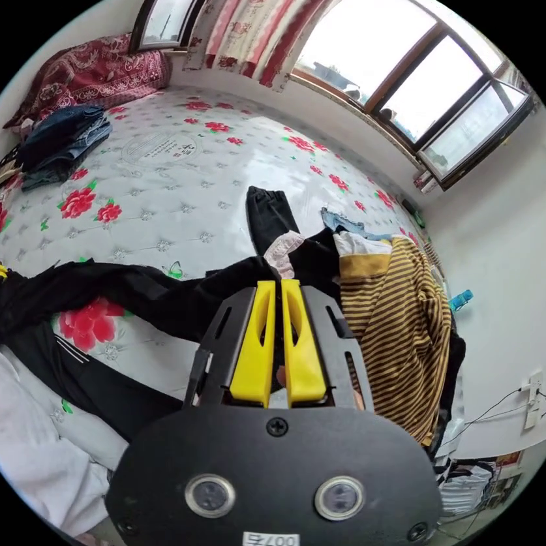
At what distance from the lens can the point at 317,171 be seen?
3.122ft

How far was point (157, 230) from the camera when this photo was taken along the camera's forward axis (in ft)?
1.44

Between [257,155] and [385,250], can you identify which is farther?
[257,155]

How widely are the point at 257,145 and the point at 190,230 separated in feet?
2.26

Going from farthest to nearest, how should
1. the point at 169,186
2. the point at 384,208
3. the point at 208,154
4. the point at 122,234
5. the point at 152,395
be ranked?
the point at 384,208 → the point at 208,154 → the point at 169,186 → the point at 122,234 → the point at 152,395

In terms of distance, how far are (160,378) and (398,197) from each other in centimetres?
220.2

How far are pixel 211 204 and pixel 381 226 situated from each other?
97.8 cm

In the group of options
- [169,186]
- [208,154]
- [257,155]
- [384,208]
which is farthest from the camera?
[384,208]

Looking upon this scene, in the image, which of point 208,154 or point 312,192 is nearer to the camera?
point 208,154

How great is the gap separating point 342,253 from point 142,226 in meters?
0.54

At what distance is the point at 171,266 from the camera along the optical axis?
16.32 inches

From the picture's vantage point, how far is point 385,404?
0.30m

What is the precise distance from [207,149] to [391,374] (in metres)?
1.02

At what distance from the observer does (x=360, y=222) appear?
894mm

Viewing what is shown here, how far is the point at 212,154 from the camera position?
2.223 feet

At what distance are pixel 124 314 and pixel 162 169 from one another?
1.724 ft

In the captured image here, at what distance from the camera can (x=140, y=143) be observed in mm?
564

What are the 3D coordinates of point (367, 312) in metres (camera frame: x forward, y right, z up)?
(0.382, 0.218, -0.087)

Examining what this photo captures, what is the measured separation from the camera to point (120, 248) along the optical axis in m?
0.37

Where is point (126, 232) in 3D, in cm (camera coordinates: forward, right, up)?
(39.9, -39.7, 11.7)

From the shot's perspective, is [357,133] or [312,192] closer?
[312,192]

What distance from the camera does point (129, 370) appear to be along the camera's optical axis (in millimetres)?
273

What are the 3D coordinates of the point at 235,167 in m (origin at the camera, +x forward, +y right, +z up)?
(0.685, -0.152, 0.441)
